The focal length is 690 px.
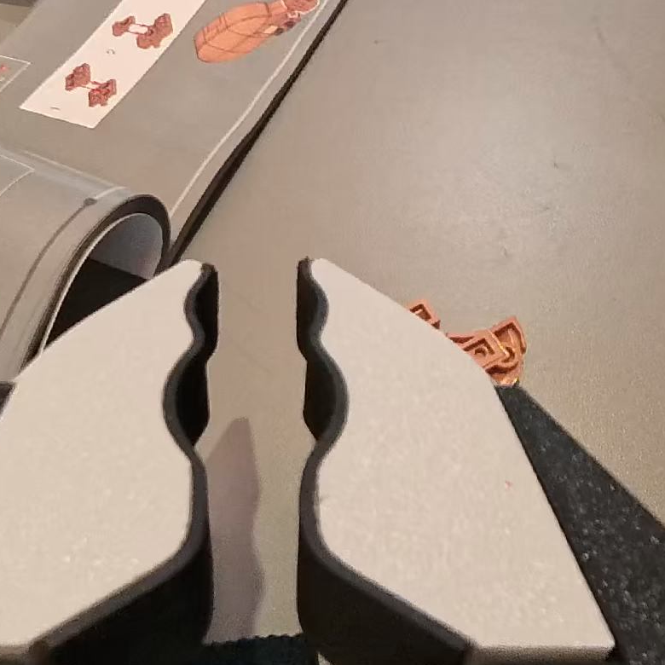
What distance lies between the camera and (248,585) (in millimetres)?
158

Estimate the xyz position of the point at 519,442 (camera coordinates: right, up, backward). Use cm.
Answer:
(2.2, -1.4, -8.8)

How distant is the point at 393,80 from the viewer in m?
0.233

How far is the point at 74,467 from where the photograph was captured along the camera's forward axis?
0.078 m

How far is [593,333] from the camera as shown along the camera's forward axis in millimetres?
180

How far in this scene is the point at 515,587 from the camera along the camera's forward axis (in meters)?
0.070

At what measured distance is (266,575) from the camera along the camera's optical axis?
159 mm

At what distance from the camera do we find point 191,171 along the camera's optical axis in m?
0.216

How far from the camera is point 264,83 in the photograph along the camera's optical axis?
235mm

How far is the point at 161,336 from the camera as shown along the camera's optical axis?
101 mm
